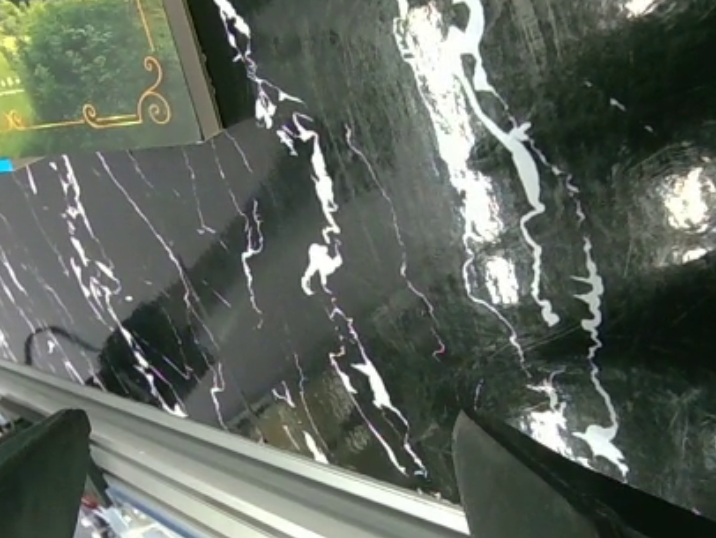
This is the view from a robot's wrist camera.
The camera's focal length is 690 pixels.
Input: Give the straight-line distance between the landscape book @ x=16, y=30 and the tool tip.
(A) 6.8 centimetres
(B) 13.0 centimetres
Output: B
